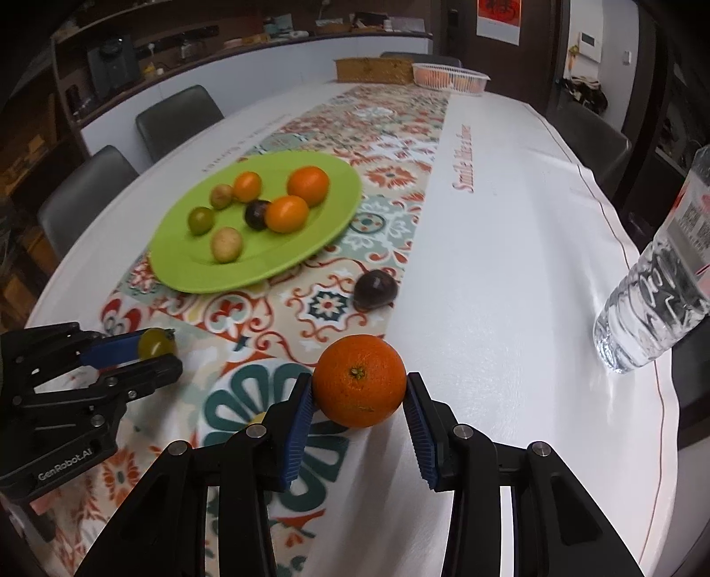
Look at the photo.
Q: Would you mind estimating how wide the bright orange mandarin @ 358,375 is?
A: 1.5 inches
Q: Which one's further back, the green plate @ 183,263 or the bright orange mandarin @ 358,375?
A: The green plate
Q: Tell me the distance from the viewpoint to the green fruit @ 200,221.
A: 8.6 inches
